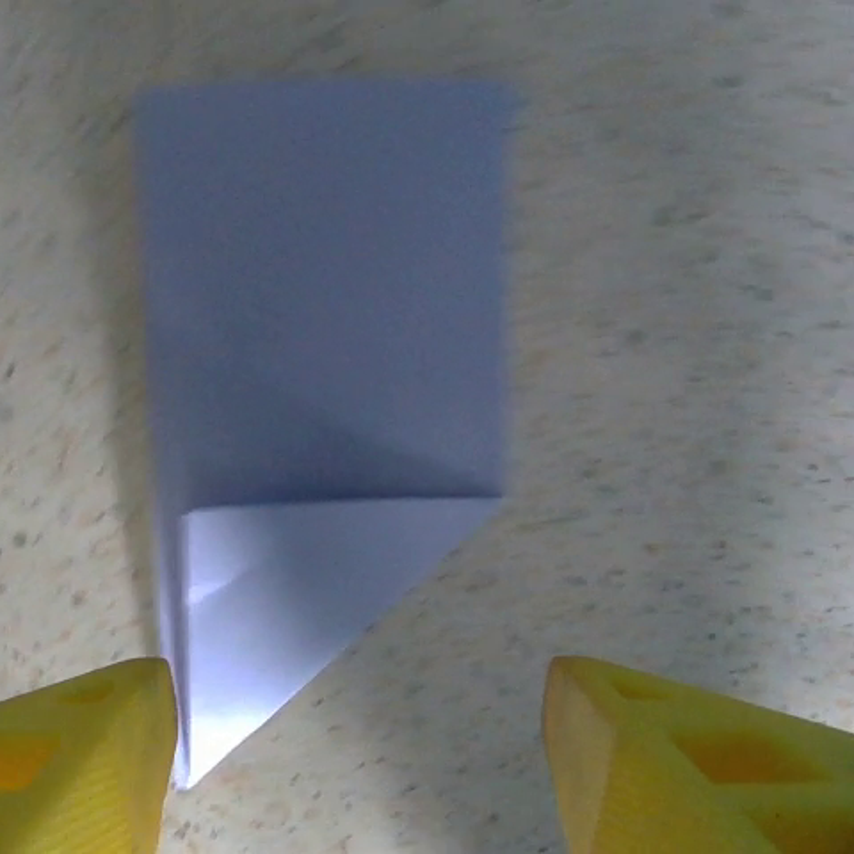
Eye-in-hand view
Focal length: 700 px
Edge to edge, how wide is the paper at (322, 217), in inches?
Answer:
Somewhere near 3.8 in.
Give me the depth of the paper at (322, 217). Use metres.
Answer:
0.186 m or so.
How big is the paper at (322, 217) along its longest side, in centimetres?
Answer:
I'd say 15.7 cm.
